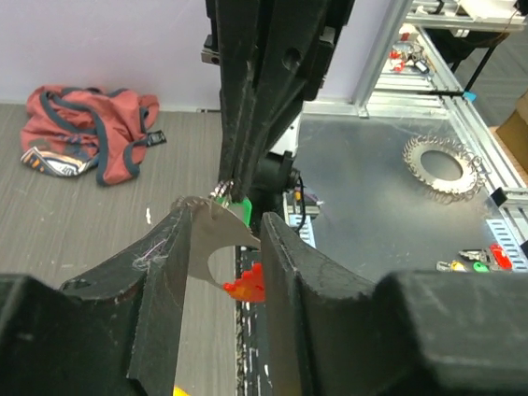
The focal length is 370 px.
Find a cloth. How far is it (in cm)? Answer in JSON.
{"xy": [78, 130], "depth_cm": 70.7}
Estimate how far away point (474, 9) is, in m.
1.161
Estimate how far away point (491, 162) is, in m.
0.780
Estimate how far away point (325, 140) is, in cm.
79.1
